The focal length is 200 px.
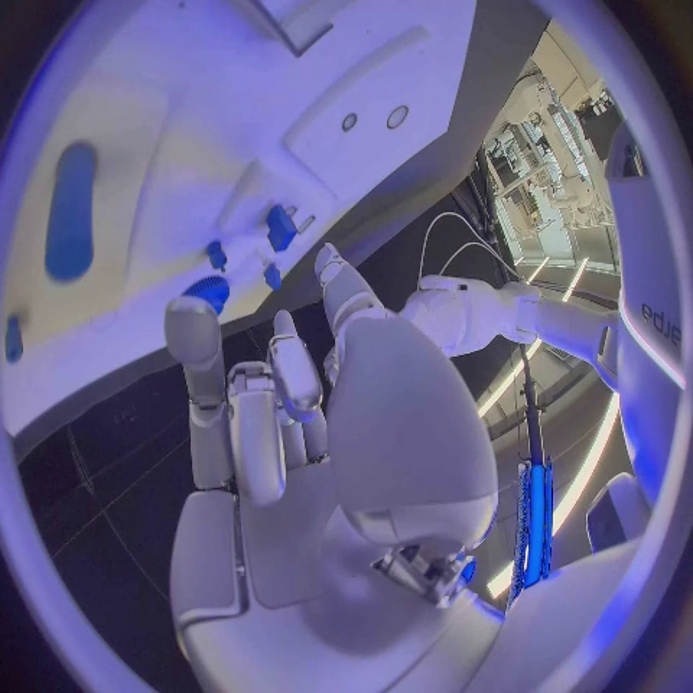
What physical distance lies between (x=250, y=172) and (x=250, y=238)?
0.225ft

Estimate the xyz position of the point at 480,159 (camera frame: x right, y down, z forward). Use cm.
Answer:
(44.8, -47.7, 41.0)

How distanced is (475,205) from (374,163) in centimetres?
67.4

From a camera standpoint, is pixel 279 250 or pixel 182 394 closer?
pixel 279 250

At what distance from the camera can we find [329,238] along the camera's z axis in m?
0.293

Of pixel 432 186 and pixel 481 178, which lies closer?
pixel 432 186

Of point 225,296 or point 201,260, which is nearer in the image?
point 201,260

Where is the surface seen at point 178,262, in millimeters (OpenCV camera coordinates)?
(-122, -51, 112)

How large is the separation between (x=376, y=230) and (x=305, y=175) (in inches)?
12.87

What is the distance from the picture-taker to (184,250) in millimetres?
108

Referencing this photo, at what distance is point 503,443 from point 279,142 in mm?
3283

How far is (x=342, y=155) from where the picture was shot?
5.11 inches

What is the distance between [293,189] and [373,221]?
0.830 ft

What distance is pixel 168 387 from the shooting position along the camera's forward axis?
52.8 cm

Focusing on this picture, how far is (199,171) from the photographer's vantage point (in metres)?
0.072

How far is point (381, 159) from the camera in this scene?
0.166 meters

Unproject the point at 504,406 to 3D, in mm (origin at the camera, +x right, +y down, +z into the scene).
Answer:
(2820, 824, 2547)

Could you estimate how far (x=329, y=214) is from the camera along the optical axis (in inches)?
8.42

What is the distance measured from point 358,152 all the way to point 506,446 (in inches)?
126.30

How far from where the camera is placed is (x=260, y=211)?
0.130m

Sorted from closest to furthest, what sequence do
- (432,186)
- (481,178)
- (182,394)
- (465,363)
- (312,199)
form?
(312,199)
(432,186)
(481,178)
(182,394)
(465,363)

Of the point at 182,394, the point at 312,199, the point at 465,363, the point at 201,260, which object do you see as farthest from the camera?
the point at 465,363

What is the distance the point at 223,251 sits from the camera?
0.434 feet
